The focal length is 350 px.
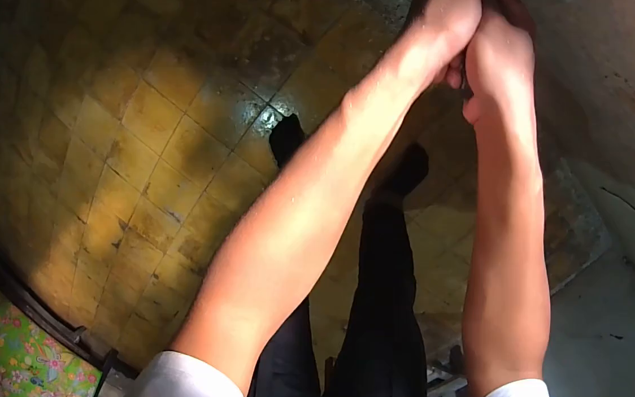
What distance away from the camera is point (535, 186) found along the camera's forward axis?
221 millimetres

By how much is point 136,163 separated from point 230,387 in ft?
3.71

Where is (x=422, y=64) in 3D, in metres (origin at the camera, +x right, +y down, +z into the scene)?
(0.072, -0.093, 0.221)

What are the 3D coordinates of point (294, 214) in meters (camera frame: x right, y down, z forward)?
(-0.016, 0.011, 0.239)

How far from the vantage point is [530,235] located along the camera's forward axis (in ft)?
0.76

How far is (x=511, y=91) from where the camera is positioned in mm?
204

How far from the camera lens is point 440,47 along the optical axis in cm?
21.5

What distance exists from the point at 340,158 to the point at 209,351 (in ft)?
0.55

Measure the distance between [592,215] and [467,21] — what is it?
1337 millimetres

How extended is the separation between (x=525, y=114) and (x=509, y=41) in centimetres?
5.4

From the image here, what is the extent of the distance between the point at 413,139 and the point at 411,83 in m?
0.88

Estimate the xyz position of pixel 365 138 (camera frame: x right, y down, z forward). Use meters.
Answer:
(0.033, -0.042, 0.237)

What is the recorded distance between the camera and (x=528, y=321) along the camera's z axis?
9.64 inches

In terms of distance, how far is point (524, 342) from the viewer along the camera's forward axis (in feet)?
0.81

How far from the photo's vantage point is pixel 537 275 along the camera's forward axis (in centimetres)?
24.4

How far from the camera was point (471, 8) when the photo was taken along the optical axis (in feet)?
0.66

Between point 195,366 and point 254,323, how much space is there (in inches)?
2.29

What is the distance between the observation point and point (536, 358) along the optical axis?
0.25 m
